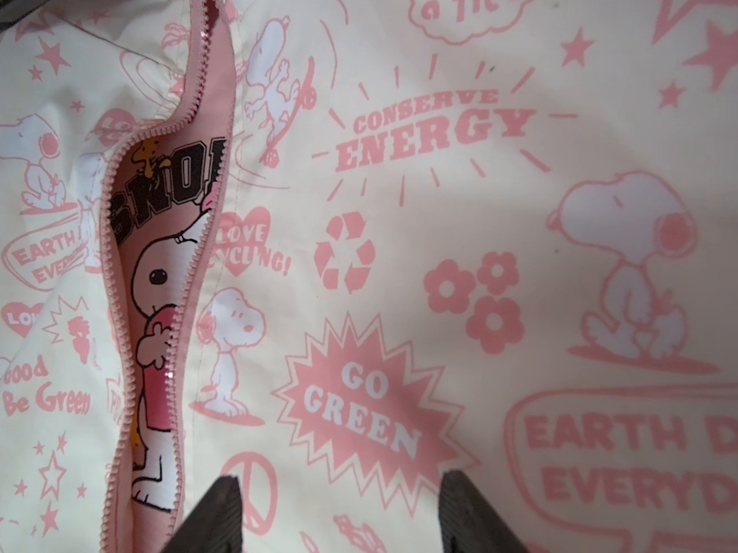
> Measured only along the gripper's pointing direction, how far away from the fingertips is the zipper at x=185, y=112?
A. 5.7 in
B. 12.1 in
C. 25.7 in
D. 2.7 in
A
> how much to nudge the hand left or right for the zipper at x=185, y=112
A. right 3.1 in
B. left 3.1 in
B
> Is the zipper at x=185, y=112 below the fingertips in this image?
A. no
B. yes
A
